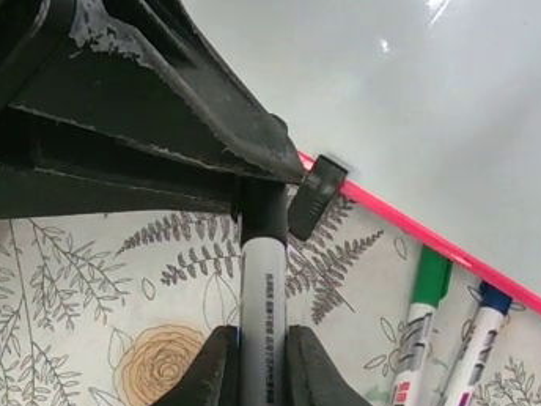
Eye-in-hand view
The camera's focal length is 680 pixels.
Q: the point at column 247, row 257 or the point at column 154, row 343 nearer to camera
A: The point at column 247, row 257
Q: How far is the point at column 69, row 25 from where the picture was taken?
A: Approx. 10.0 cm
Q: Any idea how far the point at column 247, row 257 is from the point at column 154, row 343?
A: Approx. 12.8 cm
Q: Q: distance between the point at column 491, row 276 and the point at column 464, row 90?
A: Approx. 7.0 cm
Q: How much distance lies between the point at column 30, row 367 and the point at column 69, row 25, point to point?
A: Approx. 19.4 cm
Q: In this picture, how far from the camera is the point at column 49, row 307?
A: Approx. 27.0 cm
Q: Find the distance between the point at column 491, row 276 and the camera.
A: Approx. 25.6 cm
